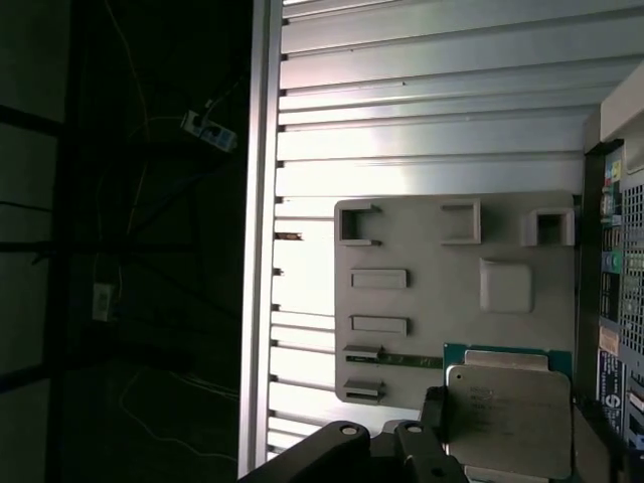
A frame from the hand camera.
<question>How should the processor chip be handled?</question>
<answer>Gently, by its edges.</answer>
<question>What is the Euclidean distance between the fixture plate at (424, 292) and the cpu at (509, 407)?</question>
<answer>17.1 cm</answer>
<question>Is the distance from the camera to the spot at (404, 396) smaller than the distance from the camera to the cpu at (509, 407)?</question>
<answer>no</answer>
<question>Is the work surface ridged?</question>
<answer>Yes, it has long grooves.</answer>
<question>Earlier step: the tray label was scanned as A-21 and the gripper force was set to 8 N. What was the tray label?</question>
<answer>The tray label was A-21.</answer>
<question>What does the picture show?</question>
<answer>A gripper is at a processor chip by a grey fixture with slots and holders, on a grooved metal table beside a dark floor area with cables.</answer>
